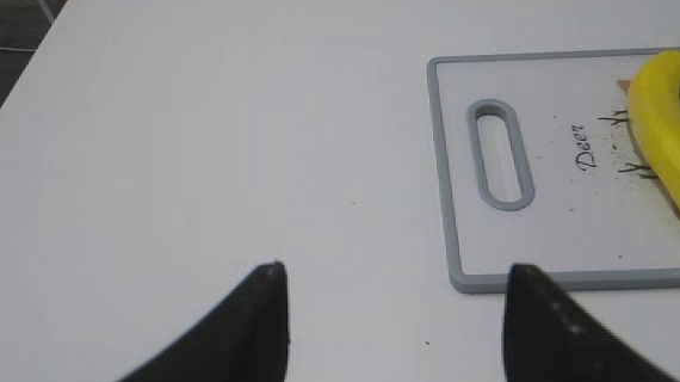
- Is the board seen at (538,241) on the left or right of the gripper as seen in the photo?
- right
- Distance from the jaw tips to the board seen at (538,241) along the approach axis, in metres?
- approximately 0.256 m
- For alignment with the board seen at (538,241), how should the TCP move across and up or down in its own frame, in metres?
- right: 0.101 m / down: 0.127 m
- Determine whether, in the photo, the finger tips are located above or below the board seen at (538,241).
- below
